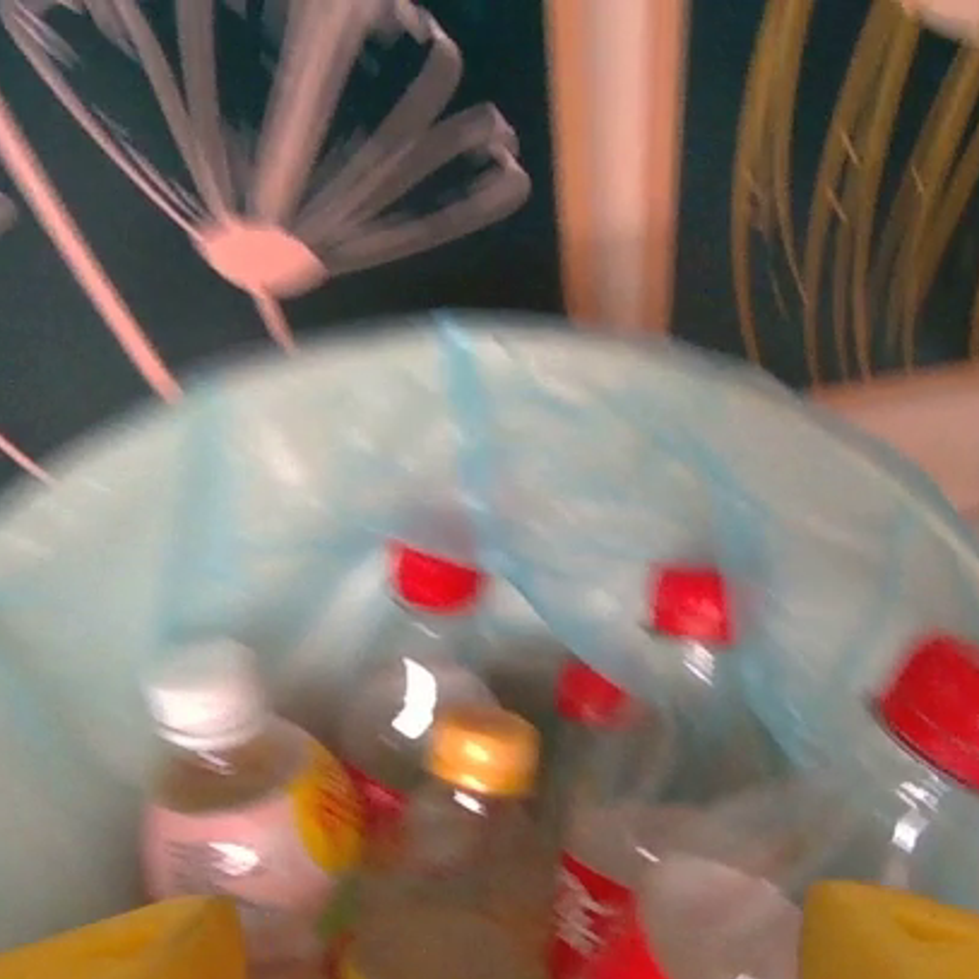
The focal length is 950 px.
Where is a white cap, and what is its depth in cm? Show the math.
Position in the image: (203, 691)
Edge pixels: (152, 713), (258, 679)
Size in pixels = √((258 - 152)² + (713 - 679)²) = 111 px
True size ≈ 3.1 cm
Depth = focal length · true size / size in pixels = 950 · 3.1 / 111 = 26.5 cm
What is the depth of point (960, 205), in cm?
38.2
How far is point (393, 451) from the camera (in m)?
0.262
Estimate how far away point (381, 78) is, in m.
0.306
